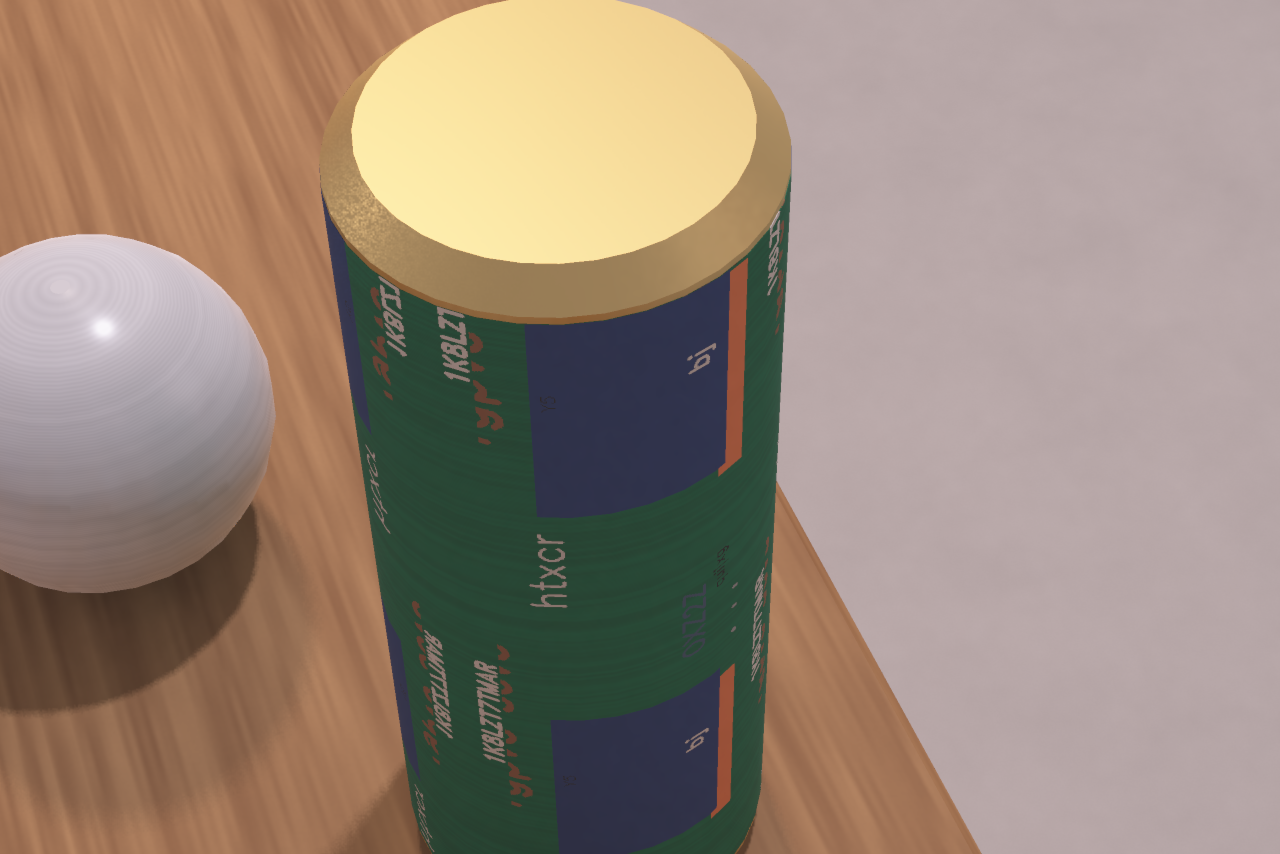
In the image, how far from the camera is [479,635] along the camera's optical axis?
0.972 feet

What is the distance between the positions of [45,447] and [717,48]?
0.434ft

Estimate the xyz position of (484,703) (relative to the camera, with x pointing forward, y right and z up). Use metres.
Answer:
(0.307, -0.020, -0.036)

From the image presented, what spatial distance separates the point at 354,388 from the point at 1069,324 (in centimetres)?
101.9

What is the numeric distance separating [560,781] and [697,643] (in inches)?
1.17

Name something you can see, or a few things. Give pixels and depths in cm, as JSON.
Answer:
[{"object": "ball", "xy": [122, 413], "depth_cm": 35.3}]

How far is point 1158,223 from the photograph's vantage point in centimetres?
131.8

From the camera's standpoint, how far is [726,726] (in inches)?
12.73

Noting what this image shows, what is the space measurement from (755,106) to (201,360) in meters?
0.126

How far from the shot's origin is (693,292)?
255 mm

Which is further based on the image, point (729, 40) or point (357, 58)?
point (729, 40)

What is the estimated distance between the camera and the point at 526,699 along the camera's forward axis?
0.304 m

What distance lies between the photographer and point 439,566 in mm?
290

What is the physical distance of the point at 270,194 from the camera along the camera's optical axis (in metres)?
0.456

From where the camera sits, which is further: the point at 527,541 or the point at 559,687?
the point at 559,687

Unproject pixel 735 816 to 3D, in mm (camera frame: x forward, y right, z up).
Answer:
(344, 14, -56)

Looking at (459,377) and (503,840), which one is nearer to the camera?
(459,377)

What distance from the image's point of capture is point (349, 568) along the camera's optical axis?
395 millimetres
